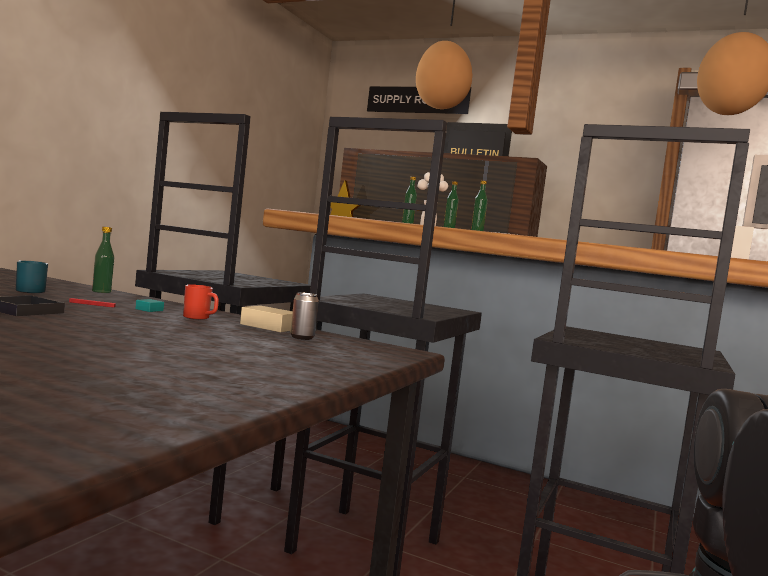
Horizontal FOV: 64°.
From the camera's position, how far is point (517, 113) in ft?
13.963

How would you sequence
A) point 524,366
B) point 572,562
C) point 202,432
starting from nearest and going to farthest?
point 202,432, point 572,562, point 524,366

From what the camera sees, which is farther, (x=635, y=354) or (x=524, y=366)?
(x=524, y=366)

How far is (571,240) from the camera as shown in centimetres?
155.2

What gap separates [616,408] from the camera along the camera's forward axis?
2.771 meters

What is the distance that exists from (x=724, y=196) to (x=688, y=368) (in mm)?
4403

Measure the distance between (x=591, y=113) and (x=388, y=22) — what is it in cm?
230.7

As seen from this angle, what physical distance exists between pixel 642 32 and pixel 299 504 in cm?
577.2

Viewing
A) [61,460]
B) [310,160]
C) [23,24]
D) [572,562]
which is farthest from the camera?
[310,160]

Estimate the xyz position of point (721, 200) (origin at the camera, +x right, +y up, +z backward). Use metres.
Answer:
(2.829, 0.734, -5.188)

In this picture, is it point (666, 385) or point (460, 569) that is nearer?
point (666, 385)

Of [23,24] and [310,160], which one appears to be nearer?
[23,24]

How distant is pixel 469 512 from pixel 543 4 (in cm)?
340.2

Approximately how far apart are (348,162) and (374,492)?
425.4cm

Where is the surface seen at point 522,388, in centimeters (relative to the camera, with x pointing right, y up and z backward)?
(65.9, -47.8, -294.6)

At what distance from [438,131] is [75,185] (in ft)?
12.267

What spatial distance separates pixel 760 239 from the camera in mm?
5076

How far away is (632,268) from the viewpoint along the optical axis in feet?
8.358

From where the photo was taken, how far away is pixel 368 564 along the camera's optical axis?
6.452 ft

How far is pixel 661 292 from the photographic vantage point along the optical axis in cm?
147.1

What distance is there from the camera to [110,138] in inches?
187.04

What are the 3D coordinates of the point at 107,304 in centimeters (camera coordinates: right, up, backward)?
(-79.8, -4.8, -178.7)

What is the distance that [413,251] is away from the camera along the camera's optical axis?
3.168m
